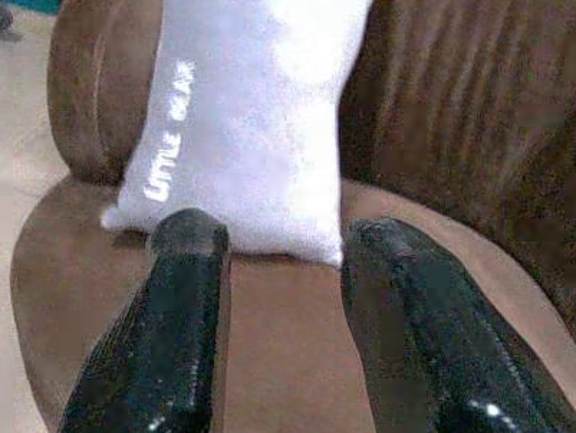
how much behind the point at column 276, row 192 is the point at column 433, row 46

15.3cm behind.

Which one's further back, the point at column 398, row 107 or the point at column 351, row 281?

That would be the point at column 398, row 107.

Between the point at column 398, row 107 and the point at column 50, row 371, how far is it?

~52.7cm

